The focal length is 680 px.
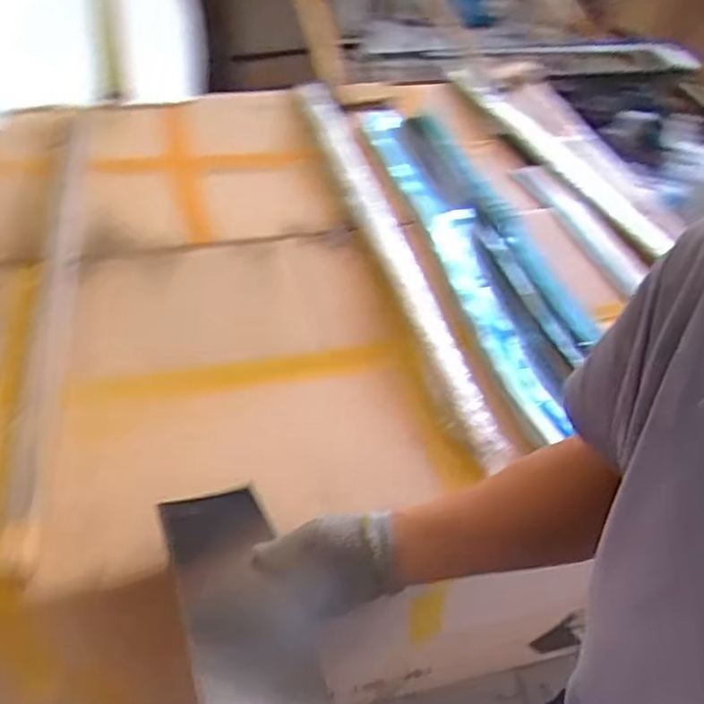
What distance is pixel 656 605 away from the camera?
27.9 cm

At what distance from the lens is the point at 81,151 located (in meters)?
1.33

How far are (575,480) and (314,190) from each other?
809 mm

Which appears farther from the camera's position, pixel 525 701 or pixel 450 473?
pixel 525 701

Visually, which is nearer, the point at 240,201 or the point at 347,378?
the point at 347,378

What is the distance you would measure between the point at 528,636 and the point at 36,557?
0.98 m

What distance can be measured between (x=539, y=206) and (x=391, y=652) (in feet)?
2.82

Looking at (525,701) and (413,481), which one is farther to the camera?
(525,701)

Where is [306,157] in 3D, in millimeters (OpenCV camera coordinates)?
(-86, -370, 1299)

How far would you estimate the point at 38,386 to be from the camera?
0.83m

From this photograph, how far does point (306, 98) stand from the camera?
1.48m

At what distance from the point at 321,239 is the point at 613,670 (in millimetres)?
883

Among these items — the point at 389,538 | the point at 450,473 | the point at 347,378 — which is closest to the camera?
the point at 389,538

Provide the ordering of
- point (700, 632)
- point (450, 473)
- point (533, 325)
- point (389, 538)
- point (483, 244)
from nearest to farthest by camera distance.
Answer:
point (700, 632) → point (389, 538) → point (450, 473) → point (533, 325) → point (483, 244)

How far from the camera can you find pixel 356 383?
2.922 feet

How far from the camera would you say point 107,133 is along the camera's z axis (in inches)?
52.85

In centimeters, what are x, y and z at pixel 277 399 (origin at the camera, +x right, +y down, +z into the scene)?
(-9.7, 6.2, 88.3)

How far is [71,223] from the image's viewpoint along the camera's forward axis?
1.11 m

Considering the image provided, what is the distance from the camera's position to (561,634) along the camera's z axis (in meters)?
1.35

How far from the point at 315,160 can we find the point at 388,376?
561mm

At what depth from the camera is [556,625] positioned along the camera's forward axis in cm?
131.1

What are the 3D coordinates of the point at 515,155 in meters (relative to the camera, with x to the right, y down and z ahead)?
(0.354, -0.425, 1.480)

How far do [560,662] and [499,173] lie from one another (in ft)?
3.27
